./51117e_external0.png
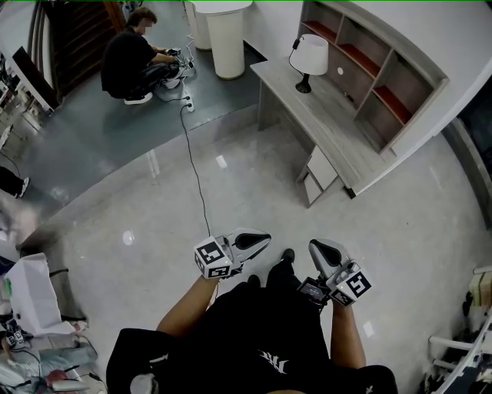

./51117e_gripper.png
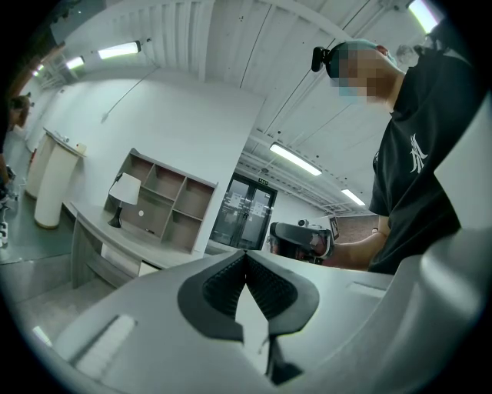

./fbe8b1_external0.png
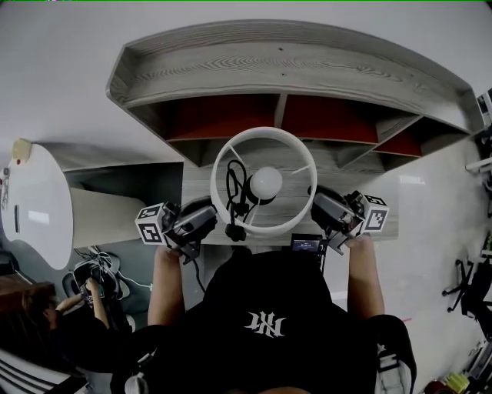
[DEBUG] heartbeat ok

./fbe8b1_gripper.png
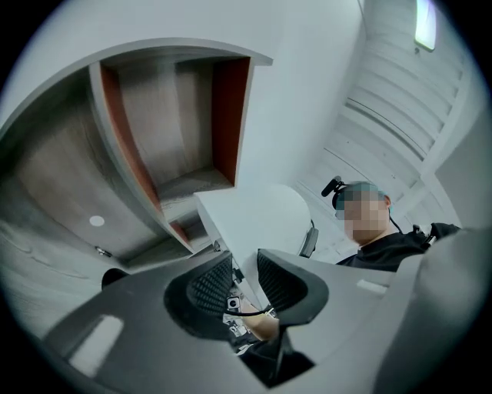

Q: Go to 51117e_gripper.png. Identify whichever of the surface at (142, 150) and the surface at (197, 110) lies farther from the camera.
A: the surface at (197, 110)
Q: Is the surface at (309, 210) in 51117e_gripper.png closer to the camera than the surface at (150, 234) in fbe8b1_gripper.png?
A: no
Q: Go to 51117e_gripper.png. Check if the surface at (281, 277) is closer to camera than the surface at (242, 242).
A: yes
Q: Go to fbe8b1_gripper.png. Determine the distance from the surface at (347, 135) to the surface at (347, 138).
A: 2.8 centimeters
